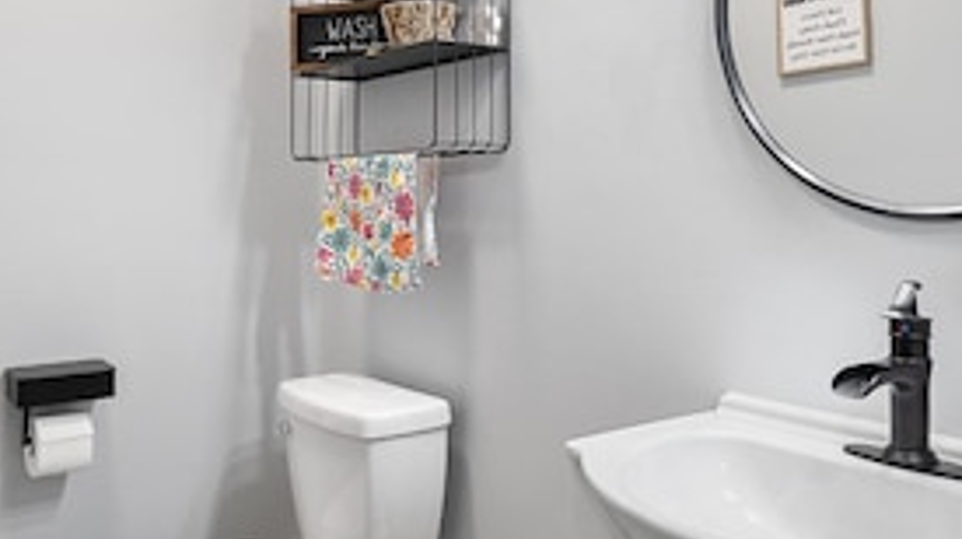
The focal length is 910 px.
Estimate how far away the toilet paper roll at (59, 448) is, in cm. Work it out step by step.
Endpoints: (23, 443), (95, 443)
True size ~ 15.2 cm
Size in the image = 95 - 23 = 72 px
Depth = focal length * true size / size in the image = 910 * 15.2 / 72 = 192.1 cm
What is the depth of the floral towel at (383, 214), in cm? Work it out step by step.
Endpoints: (375, 154), (375, 292)
True size ~ 29.6 cm
Size in the image = 292 - 154 = 138 px
Depth = focal length * true size / size in the image = 910 * 29.6 / 138 = 195.2 cm
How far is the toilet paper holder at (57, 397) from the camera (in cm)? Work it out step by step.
Endpoints: (10, 407), (113, 364)
True size ~ 24.1 cm
Size in the image = sqrt((113 - 10)**2 + (407 - 364)**2) = 112 px
Depth = focal length * true size / size in the image = 910 * 24.1 / 112 = 195.8 cm
